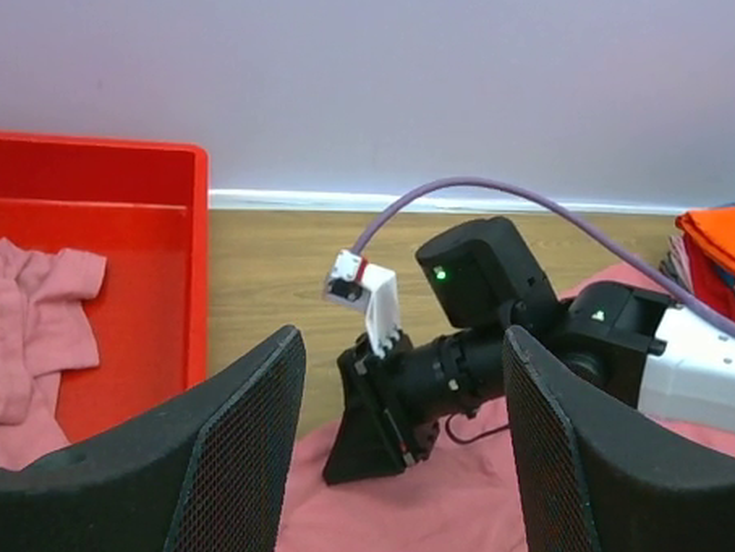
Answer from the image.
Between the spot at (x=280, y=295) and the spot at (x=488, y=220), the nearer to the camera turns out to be the spot at (x=488, y=220).
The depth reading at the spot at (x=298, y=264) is 71.4 centimetres.
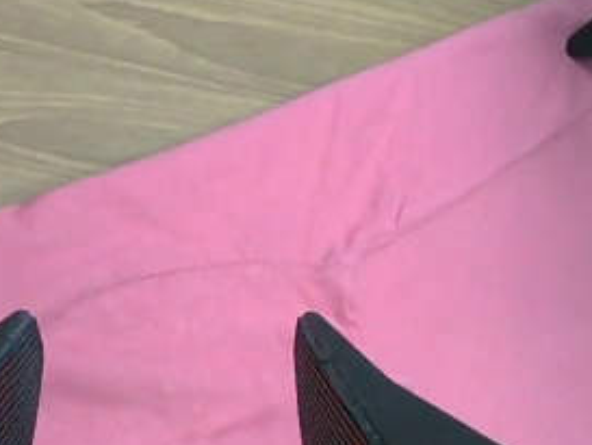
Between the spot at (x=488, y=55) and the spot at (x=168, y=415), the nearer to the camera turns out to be the spot at (x=168, y=415).
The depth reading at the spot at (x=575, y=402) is 50.6 centimetres.
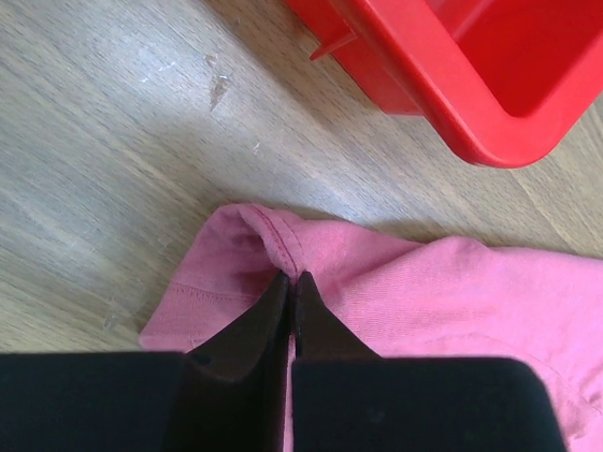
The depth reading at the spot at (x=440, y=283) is 20.2 centimetres.
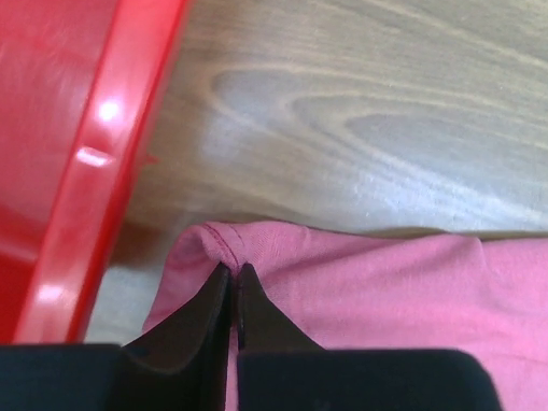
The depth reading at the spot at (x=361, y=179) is 17.7 centimetres.
